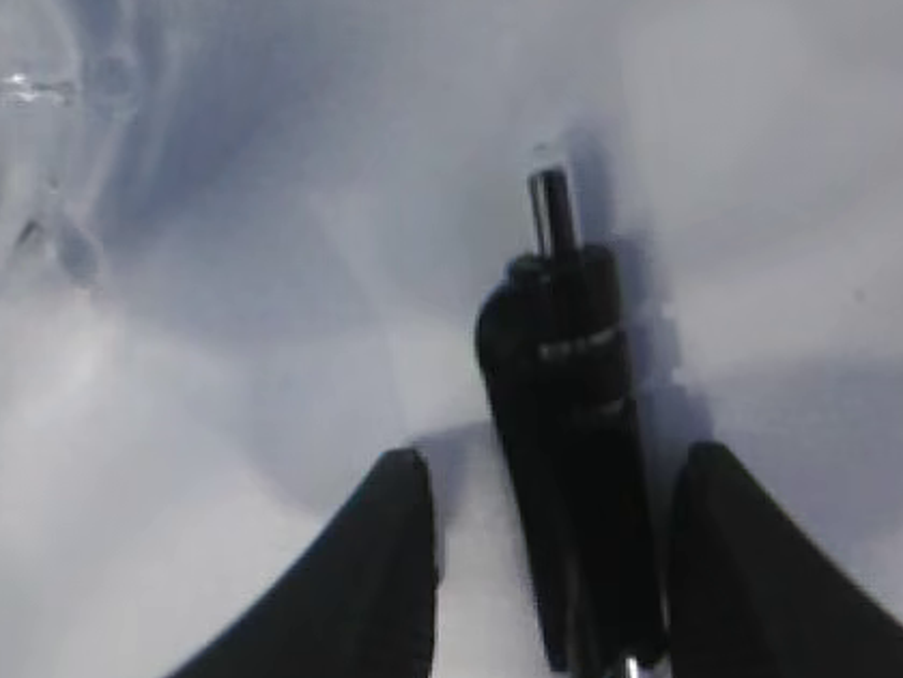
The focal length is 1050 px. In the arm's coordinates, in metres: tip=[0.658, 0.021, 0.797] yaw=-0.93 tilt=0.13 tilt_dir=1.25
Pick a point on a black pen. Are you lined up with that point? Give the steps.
Black pen: at (572, 407)
Where the gripper would land: (545, 478)
Error right in the picture ≈ 0.003 m
Error up in the picture ≈ 0.013 m
Picture right, in the arm's axes = (cos(yaw), sin(yaw)) = (cos(-0.93), sin(-0.93)) = (0.598, -0.802)
Picture up, in the arm's axes = (-sin(yaw), cos(yaw)) = (0.802, 0.598)
Move = error right × picture right + error up × picture up = 0.003 × (0.598, -0.802) + 0.013 × (0.802, 0.598) = (0.012, 0.005) m
New position = tip + move = (0.658, 0.021) + (0.012, 0.005) = (0.670, 0.026) m
Distance to move = √(0.012² + 0.005²) = 0.013 m
Lined up (within 0.02 m)? 0.013 < 0.02, so yes
